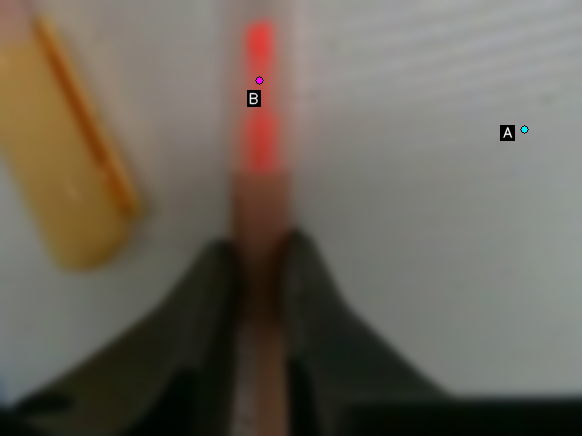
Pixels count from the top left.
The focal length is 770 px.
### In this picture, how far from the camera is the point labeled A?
14.1 centimeters.

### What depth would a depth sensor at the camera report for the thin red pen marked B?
14.1 centimeters.

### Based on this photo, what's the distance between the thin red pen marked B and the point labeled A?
5.0 centimeters.

